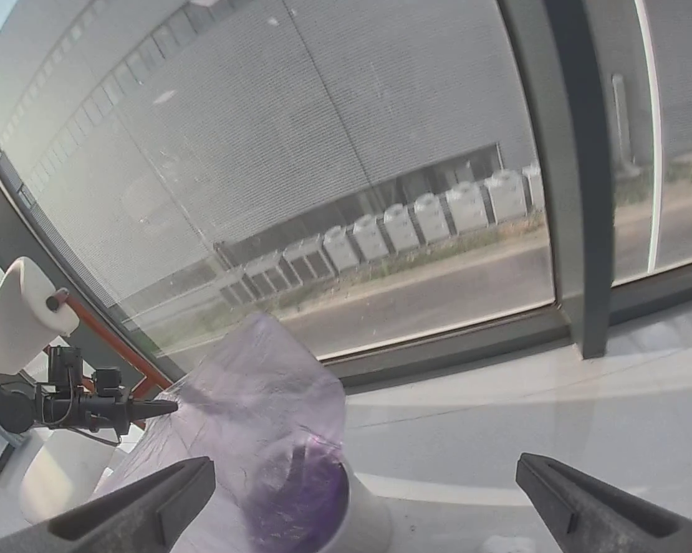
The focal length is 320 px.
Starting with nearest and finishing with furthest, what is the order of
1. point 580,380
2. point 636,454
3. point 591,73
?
1. point 591,73
2. point 636,454
3. point 580,380

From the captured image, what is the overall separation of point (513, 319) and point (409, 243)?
35.7 centimetres

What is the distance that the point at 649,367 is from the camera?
541 mm

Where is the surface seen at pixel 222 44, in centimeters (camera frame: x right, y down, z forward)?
(-24.5, -45.6, 54.5)

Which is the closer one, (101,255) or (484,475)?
(484,475)

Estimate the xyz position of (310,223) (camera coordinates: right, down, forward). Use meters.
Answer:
(-0.081, -0.121, 0.740)

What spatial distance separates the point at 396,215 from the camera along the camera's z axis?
2.291 ft

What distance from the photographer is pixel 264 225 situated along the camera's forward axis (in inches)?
29.83

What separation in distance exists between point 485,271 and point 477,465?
0.45 metres

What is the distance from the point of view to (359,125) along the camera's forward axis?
1.995ft

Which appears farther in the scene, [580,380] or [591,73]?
[580,380]

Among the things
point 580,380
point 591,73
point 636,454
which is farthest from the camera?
point 580,380

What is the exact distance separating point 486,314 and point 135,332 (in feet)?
3.90

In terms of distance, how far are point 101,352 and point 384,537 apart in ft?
3.68

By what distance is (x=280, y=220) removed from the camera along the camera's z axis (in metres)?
0.75

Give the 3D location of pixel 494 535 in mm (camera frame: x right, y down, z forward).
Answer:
(266, 469, 443)

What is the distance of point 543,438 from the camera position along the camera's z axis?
1.839 feet

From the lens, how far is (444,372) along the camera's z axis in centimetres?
82.7

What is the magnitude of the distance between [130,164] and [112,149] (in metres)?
0.06

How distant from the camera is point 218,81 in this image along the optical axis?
587 mm

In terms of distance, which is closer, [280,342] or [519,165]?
[280,342]

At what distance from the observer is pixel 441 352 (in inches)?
32.45

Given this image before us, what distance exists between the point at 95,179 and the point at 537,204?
3.596 ft
